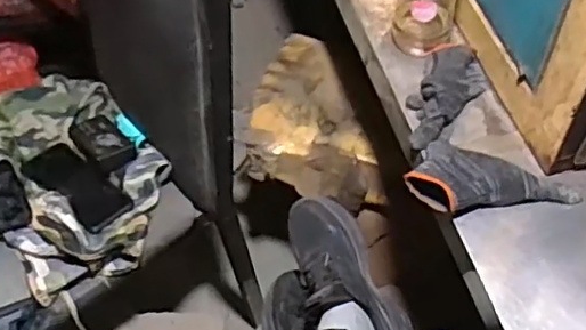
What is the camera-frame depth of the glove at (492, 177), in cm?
75.5
